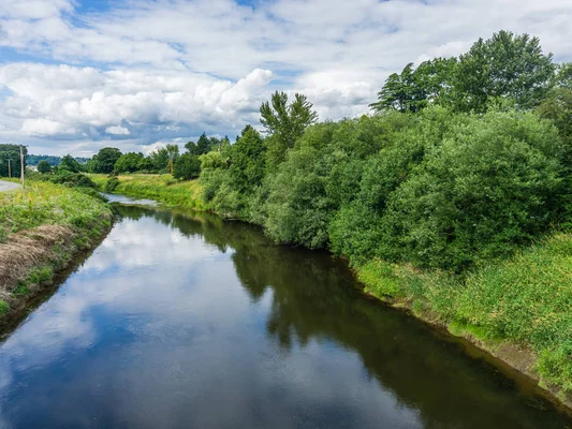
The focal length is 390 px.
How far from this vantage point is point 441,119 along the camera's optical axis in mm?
24748

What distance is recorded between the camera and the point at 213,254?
3392cm

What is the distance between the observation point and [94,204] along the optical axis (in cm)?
5151

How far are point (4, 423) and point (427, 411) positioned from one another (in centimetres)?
1325

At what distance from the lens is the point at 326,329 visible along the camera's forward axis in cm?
1884

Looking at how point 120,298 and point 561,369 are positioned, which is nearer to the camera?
point 561,369

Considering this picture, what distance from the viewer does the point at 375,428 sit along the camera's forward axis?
38.7ft

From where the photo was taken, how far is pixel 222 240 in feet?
133

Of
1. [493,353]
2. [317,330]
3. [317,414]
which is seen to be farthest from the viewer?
[317,330]

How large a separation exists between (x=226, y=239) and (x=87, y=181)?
49.7 metres

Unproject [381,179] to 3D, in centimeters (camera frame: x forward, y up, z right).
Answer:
(2419, 217, 594)

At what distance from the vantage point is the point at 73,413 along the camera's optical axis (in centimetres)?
1221

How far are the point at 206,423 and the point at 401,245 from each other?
14.8 meters

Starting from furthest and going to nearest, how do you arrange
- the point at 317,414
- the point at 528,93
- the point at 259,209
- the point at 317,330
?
1. the point at 259,209
2. the point at 528,93
3. the point at 317,330
4. the point at 317,414

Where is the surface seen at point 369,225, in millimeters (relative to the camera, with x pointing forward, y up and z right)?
(24695, -717, 5314)

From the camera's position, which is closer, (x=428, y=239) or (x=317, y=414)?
(x=317, y=414)

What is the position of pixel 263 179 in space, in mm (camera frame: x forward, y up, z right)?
(48956, 4418, -2870)

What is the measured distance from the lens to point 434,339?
17.3 metres

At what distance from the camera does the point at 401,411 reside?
41.5 ft

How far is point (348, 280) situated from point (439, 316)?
8021 millimetres

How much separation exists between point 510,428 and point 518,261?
7.21m

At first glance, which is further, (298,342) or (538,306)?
(298,342)

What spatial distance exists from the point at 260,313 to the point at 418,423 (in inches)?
401
